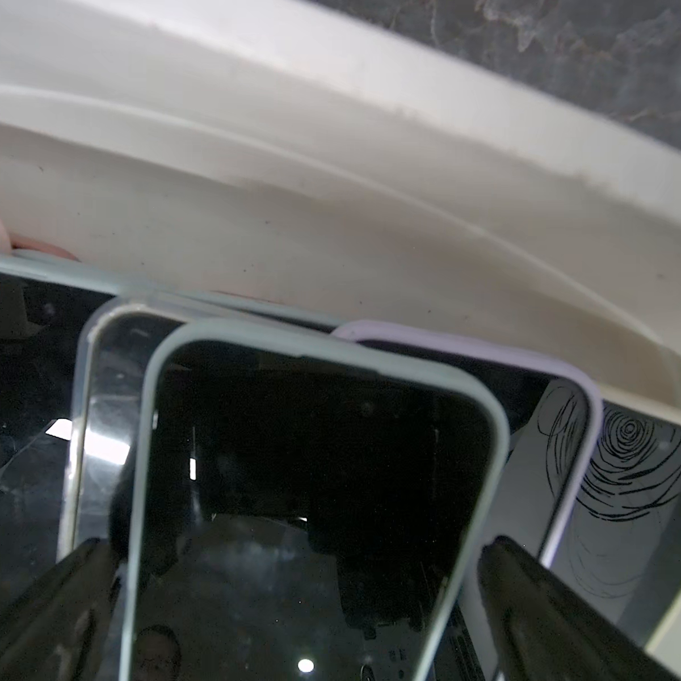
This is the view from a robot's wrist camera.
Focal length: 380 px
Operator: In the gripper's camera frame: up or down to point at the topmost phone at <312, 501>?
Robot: up
